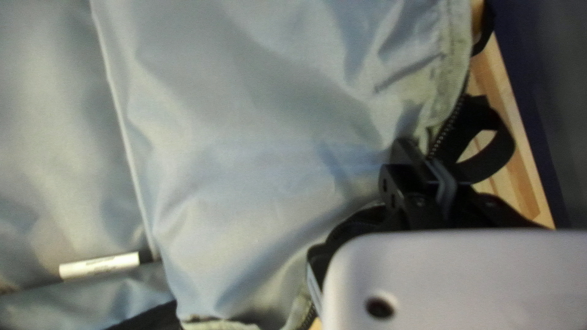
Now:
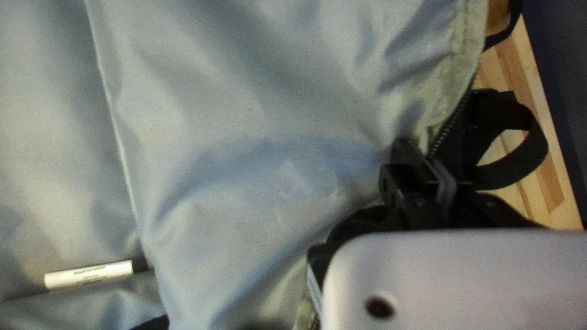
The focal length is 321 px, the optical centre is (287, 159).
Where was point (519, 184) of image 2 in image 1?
[491, 179]
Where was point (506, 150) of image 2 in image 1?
[478, 148]
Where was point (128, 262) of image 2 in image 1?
[135, 254]
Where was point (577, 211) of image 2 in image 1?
[547, 206]
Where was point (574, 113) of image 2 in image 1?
[543, 114]
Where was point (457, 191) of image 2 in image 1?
on the gripper
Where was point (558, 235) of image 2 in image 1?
on the gripper
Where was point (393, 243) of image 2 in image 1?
on the gripper
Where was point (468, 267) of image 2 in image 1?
on the gripper
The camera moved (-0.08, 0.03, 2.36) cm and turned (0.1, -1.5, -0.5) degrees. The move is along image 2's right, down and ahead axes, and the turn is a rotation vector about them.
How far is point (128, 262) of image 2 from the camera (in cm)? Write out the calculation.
In image 1: (135, 254)
Lens distortion: small
With the camera's turn undone = (135, 254) rotated by (-0.1, 1.5, 0.5) degrees = (144, 252)
Disparity in x = 144 - 128 = 16 px
Pixels from centre = 144 - 287 = -143 px
Depth = (focal length × move right - pixels from centre × move ahead) / disparity = (321 × (-0.08) - (-143) × 2.36) / 16 = (-25.68 - (-337.48)) / 16 = 311.8 / 16 = 19.5 cm
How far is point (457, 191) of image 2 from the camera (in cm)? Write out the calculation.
In image 1: it moves with the camera, so can't triangulate
Depth by eye ≈ 12.6 cm
